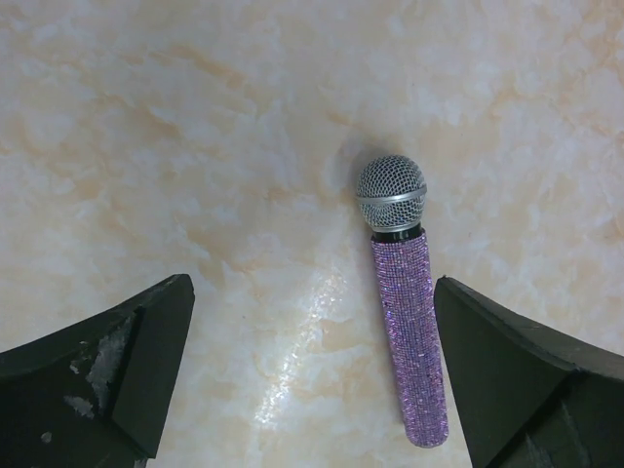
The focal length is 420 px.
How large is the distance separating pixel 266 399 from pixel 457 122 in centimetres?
27.2

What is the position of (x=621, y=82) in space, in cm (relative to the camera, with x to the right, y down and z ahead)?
(29.4, -14.4, 39.7)

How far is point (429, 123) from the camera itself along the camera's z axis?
339 millimetres

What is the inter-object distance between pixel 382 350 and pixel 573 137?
0.264 m

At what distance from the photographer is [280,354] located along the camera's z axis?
32.8 centimetres

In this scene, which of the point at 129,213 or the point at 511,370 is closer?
the point at 511,370

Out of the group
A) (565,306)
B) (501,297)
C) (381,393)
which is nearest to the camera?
(381,393)

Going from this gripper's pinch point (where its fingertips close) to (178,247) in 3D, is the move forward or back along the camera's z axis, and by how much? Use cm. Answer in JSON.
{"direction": "forward", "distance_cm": 14.4}

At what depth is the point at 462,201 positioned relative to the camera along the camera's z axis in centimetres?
36.0

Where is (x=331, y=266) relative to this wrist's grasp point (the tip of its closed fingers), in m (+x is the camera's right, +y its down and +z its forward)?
(0.016, 0.006, 0.182)

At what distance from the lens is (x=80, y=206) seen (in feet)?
0.886

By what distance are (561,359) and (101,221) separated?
0.272 m

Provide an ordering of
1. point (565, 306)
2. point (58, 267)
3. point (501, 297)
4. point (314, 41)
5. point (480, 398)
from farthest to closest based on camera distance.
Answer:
point (565, 306), point (501, 297), point (314, 41), point (58, 267), point (480, 398)

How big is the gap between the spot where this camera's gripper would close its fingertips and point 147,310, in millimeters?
58

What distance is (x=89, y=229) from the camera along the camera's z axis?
27.4 cm

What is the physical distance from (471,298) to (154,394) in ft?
0.305

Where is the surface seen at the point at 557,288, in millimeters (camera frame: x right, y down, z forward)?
(239, 53, 409)

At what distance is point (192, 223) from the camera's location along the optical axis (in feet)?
0.964

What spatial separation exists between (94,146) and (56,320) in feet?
0.382

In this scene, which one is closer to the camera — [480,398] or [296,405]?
[480,398]

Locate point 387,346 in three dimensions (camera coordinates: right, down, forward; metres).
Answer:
(0.064, 0.096, 0.358)

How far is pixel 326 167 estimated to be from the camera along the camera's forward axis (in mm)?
318

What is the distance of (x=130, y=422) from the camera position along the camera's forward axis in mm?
101

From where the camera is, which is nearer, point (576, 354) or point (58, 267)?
point (576, 354)

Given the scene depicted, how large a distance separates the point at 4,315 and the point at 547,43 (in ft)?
1.535

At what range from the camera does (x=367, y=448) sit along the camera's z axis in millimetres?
367

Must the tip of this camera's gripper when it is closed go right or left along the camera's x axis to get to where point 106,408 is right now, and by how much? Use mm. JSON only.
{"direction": "left", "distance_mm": 44}
